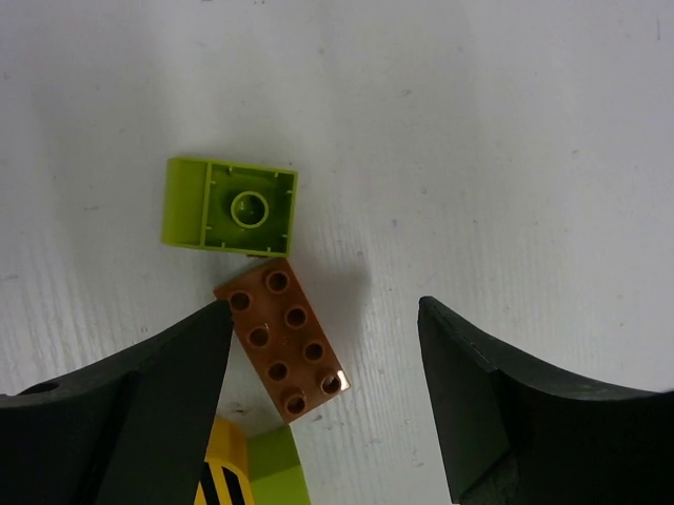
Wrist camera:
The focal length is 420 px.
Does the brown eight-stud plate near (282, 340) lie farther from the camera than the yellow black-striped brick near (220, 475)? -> yes
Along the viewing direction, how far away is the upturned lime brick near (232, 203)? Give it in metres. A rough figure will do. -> 0.15 metres
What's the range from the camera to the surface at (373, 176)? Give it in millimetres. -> 181 millimetres
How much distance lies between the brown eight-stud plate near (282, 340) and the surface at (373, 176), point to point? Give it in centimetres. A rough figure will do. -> 8 centimetres
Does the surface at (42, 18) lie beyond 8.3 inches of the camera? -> no
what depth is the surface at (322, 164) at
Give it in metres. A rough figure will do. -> 0.17 metres
